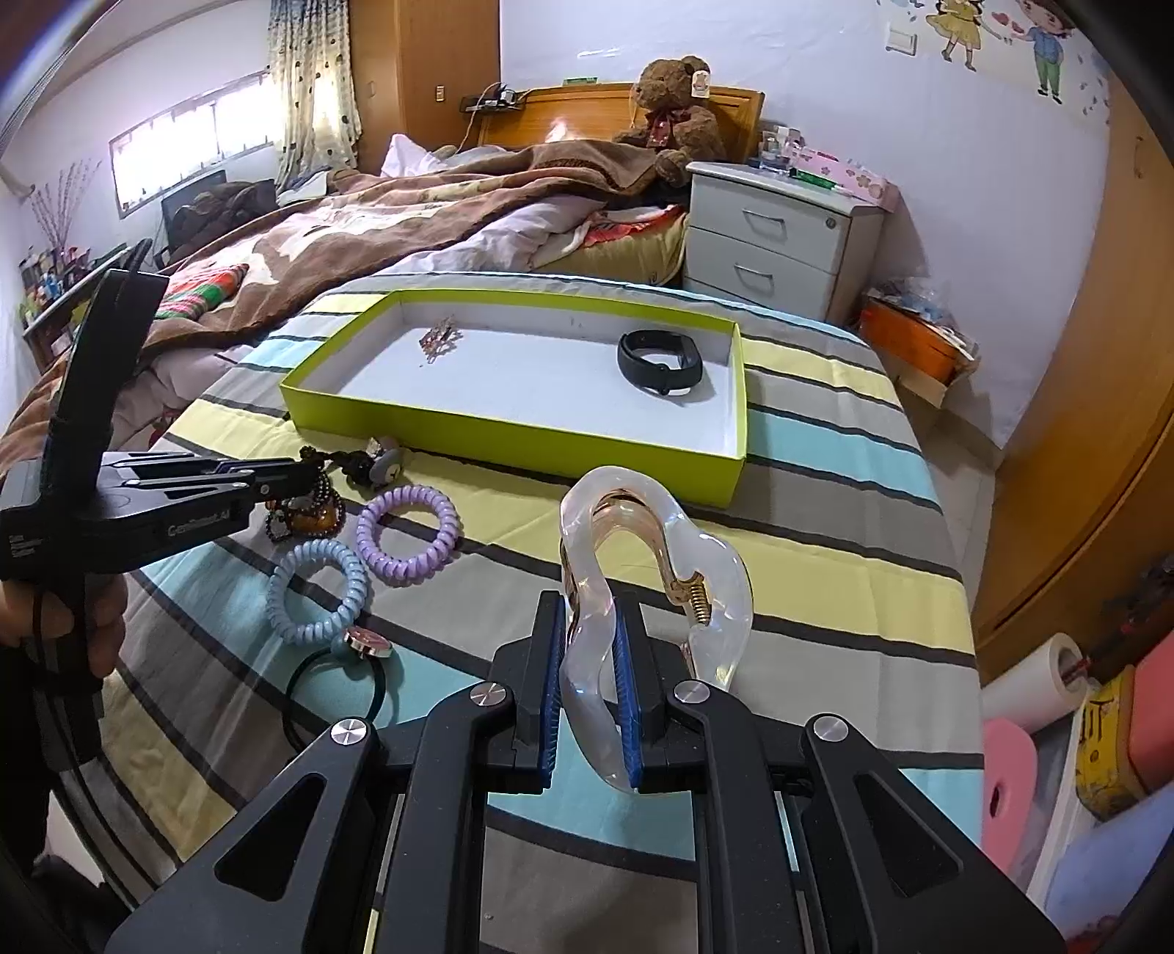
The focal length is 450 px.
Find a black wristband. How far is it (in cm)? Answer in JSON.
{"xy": [654, 376], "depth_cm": 27.1}
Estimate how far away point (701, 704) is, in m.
0.07
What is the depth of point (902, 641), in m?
0.16
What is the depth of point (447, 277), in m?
0.43
